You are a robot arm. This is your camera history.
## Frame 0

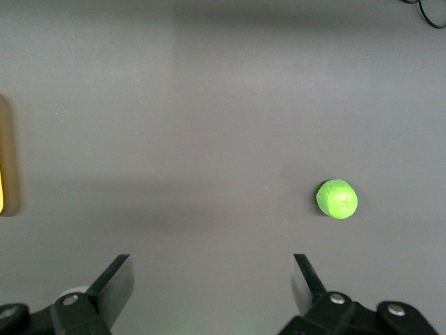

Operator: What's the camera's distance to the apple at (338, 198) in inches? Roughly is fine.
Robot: Depth: 20 inches.
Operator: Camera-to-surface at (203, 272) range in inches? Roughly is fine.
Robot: The surface at (203, 272) sits about 24 inches away.
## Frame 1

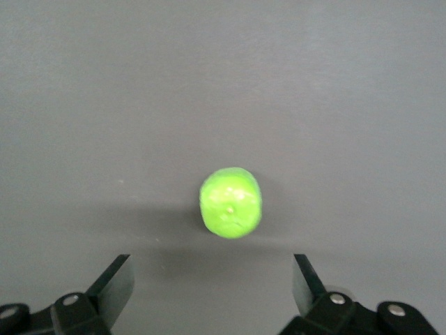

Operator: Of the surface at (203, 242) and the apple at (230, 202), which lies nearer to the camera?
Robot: Going with the apple at (230, 202).
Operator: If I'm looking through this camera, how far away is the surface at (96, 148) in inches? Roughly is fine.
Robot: Roughly 13 inches from the viewpoint.
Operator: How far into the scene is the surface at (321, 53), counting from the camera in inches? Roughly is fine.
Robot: 12 inches.
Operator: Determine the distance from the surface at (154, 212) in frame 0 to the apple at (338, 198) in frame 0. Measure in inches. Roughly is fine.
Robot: 15 inches
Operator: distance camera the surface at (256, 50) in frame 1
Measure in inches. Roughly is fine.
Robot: Roughly 12 inches from the viewpoint.
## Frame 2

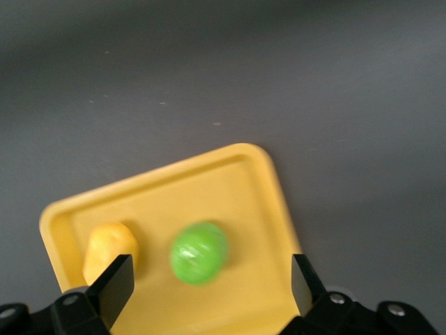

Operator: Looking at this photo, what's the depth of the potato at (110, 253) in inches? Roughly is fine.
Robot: Depth: 13 inches.
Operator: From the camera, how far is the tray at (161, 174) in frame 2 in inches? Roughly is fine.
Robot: The tray at (161, 174) in frame 2 sits about 14 inches away.
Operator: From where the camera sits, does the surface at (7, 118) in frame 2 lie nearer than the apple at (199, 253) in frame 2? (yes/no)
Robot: no
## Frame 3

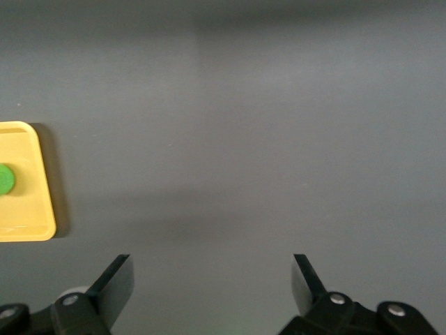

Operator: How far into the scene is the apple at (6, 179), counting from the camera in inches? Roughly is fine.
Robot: Close to 23 inches.
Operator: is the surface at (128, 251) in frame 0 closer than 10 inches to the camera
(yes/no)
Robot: no
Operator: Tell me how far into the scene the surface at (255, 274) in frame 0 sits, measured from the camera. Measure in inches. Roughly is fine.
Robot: About 24 inches.
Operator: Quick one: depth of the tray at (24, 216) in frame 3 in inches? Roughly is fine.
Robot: That's 24 inches.
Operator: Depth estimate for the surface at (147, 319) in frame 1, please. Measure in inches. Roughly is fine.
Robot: About 14 inches from the camera.
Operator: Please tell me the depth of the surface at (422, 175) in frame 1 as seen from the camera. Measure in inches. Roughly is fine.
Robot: Maybe 13 inches.
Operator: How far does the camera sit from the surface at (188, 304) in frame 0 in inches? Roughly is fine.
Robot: Its depth is about 25 inches.
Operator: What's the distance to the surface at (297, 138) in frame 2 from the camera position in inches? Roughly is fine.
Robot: Around 15 inches.
